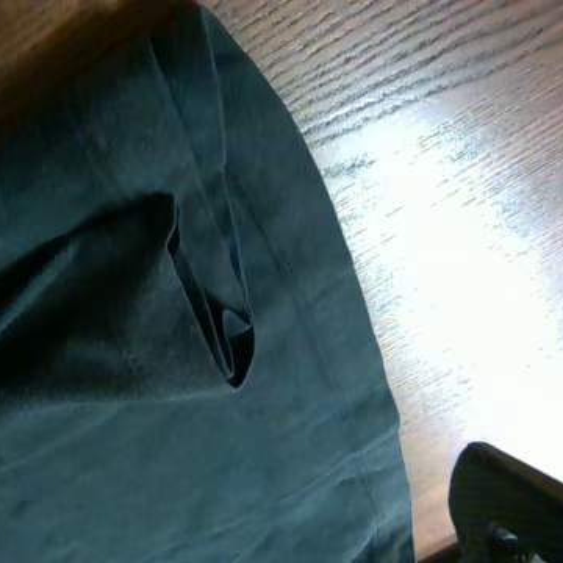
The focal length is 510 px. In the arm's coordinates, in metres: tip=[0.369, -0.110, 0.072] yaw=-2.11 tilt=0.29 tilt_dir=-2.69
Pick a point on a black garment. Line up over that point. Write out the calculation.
Black garment: at (108, 326)
Going straight down, the gripper lands at: (154, 264)
Gap right in the picture: about -0.016 m
Gap up in the picture: about -0.021 m
Picture right, in the arm's axes = (cos(yaw), sin(yaw)) = (cos(-2.11), sin(-2.11)) = (-0.513, -0.858)
Picture up, in the arm's axes = (-sin(yaw), cos(yaw)) = (0.858, -0.513)
Move = gap right * picture right + gap up * picture up = -0.016 * (-0.513, -0.858) + (-0.021) * (0.858, -0.513) = (-0.010, 0.025) m
Target = tip + move = (0.369, -0.110) + (-0.010, 0.025) = (0.359, -0.085) m
Length of the move = sqrt((-0.010)^2 + 0.025^2) = 0.027 m
Already lined up (within 0.02 m)? 0.027 >= 0.02, so no
